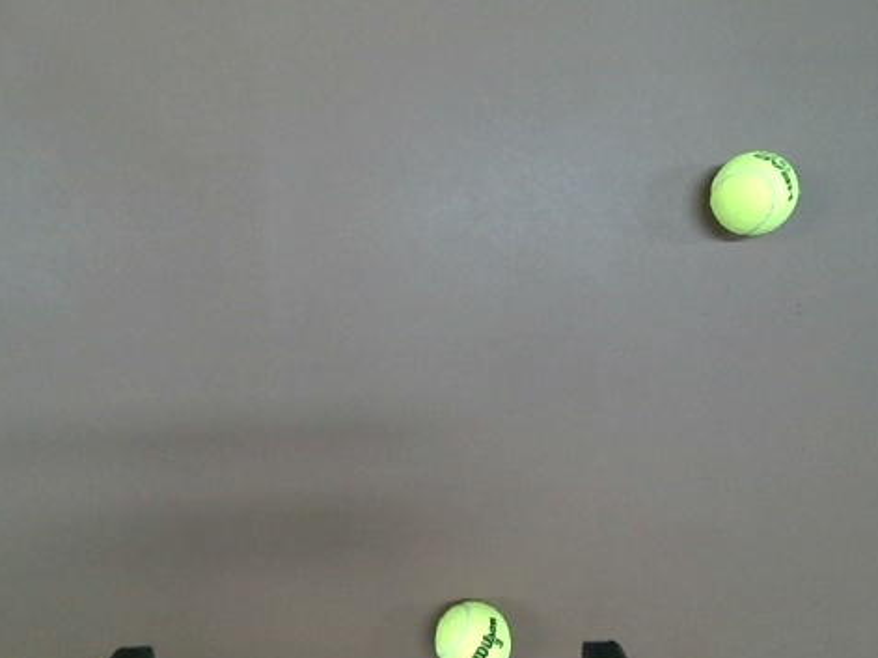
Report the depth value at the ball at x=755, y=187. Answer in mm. Approx. 568 mm
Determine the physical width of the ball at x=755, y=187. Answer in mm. Approx. 65 mm
